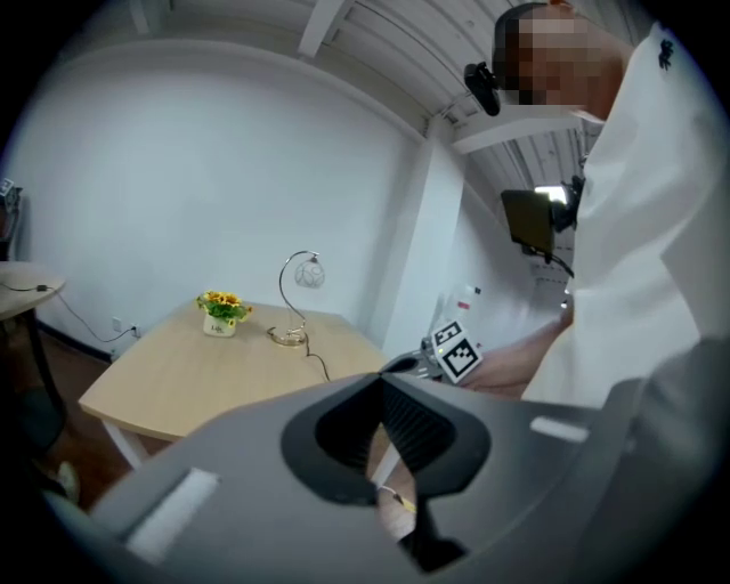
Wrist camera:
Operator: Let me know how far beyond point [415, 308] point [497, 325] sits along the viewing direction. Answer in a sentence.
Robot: The difference in camera distance, point [497, 325] minus point [415, 308], is 1.93 m.
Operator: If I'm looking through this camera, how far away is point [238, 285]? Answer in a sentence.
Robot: From the lens, point [238, 285] is about 1.00 m away.
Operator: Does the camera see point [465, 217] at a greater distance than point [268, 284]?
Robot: yes
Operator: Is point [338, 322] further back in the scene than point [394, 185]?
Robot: no
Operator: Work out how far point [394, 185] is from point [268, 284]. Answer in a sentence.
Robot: In the real scene, point [394, 185] and point [268, 284] are separated by 1.34 m, point to point.
